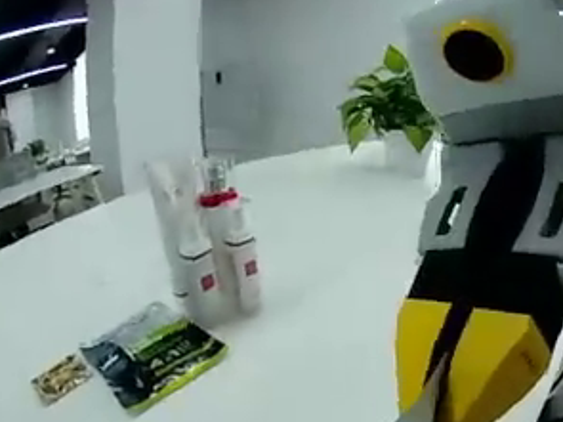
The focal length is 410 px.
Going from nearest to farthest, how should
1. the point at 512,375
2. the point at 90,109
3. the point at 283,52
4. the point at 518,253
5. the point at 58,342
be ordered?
the point at 512,375, the point at 518,253, the point at 58,342, the point at 90,109, the point at 283,52

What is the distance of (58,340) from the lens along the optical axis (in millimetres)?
423

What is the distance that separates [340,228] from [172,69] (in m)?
2.555

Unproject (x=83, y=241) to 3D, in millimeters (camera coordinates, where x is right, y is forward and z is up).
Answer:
(-429, 795, -32)

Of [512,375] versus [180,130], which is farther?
[180,130]

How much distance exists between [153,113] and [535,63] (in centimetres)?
291.5

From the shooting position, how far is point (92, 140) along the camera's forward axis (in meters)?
2.884

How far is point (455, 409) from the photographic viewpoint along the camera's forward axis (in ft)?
0.319

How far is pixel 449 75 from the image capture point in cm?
15.0

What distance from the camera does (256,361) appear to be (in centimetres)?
34.3

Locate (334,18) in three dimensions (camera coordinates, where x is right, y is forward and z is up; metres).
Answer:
(0.285, 2.789, 1.472)

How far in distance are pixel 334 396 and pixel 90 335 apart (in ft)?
0.998

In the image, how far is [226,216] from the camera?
0.404 m

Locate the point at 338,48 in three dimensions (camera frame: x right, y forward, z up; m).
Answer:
(0.335, 2.818, 1.219)

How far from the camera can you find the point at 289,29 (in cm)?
307.0

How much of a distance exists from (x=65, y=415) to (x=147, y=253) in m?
0.376

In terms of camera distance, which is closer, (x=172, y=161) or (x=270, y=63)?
(x=172, y=161)

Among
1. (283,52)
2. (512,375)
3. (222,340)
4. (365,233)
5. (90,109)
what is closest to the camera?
(512,375)

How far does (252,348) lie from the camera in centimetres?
36.5

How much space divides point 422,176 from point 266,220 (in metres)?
0.537

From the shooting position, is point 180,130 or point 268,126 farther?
point 268,126

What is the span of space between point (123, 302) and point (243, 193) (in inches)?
20.60

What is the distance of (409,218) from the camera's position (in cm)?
70.7
